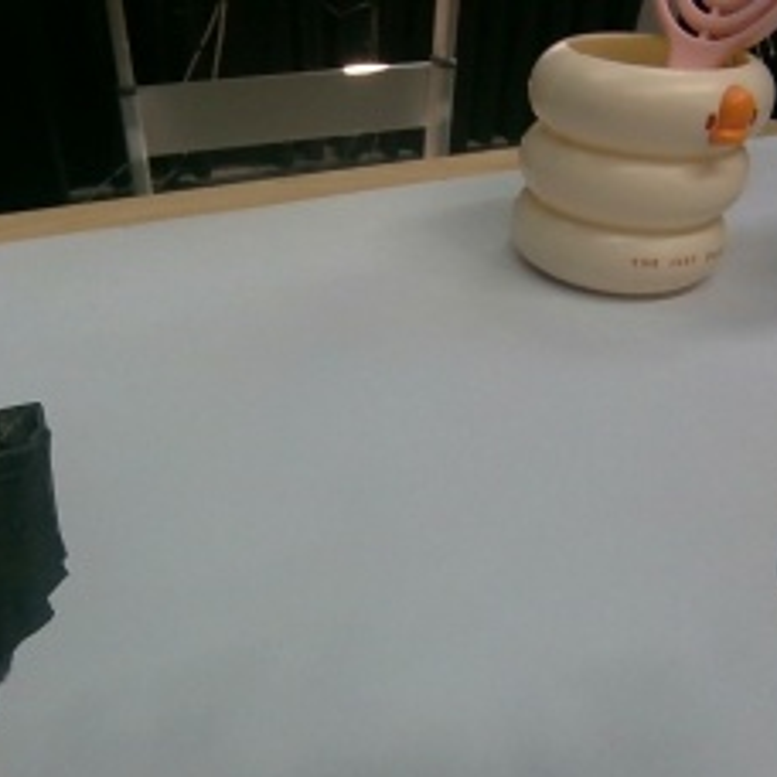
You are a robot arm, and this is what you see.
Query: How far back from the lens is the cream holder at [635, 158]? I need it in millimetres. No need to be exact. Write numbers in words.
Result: Three hundred eight millimetres
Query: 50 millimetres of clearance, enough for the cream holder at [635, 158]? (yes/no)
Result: No
